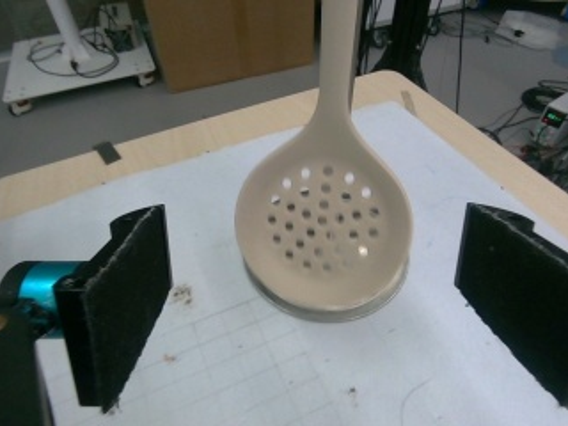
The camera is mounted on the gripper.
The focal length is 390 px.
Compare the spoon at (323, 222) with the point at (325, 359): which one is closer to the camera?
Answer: The spoon at (323, 222)
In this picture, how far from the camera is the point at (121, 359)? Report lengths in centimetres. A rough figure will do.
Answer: Roughly 7 cm
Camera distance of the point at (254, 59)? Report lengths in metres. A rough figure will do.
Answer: Roughly 1.84 m
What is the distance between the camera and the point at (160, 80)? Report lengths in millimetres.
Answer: Roughly 1888 mm
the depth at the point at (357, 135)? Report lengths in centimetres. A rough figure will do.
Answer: Roughly 21 cm
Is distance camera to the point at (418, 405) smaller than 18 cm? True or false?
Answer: False
